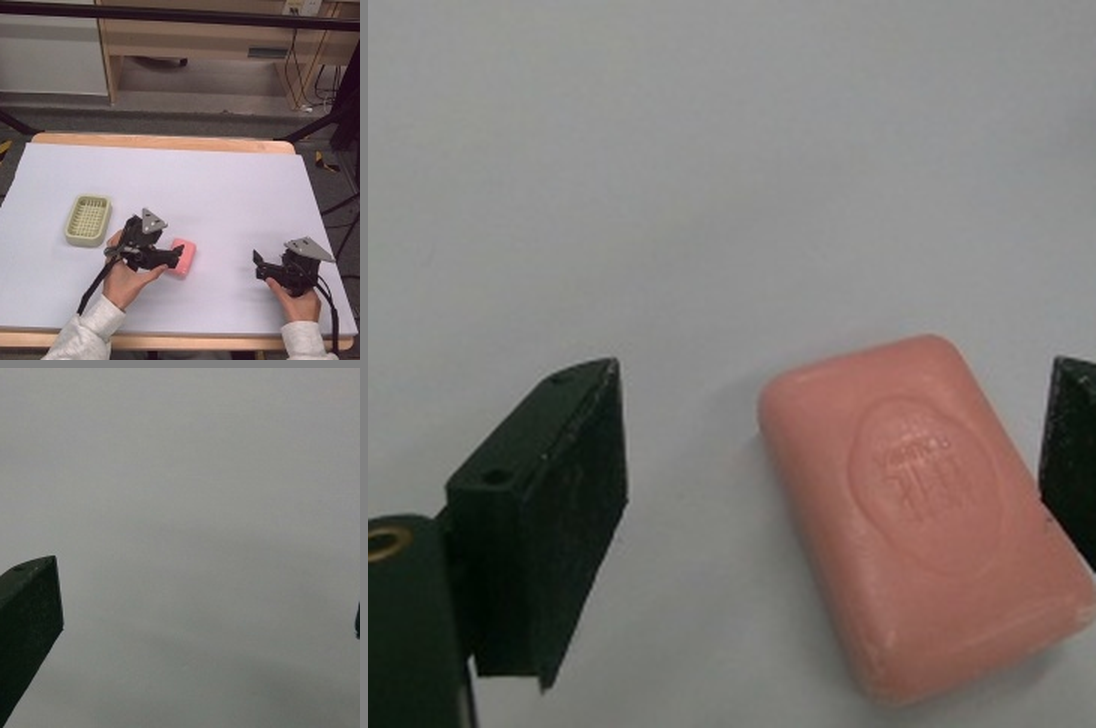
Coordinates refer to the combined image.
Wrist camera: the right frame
Jaw opening for the pink soap bar at (x=928, y=517) in inches?
2.1
Actual length of the pink soap bar at (x=928, y=517), please. Give it in inches.
2.9
